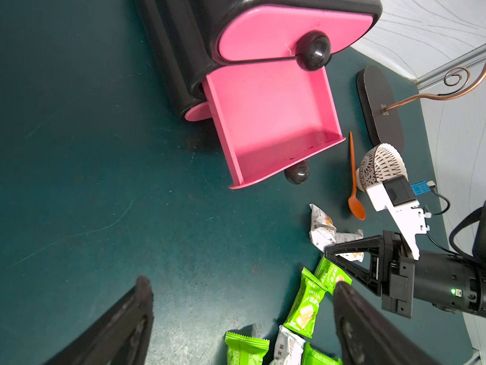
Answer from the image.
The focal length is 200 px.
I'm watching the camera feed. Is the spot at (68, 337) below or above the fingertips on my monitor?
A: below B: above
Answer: A
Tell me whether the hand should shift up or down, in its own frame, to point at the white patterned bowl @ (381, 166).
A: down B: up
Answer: A
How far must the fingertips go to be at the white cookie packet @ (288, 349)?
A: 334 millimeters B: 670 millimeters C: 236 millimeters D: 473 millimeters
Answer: C
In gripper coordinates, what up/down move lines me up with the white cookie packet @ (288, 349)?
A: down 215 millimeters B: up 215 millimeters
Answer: A
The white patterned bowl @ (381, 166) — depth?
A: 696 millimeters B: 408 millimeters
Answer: B
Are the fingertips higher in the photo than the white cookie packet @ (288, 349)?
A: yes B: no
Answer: A
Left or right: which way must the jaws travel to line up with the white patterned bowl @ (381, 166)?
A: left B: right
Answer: B
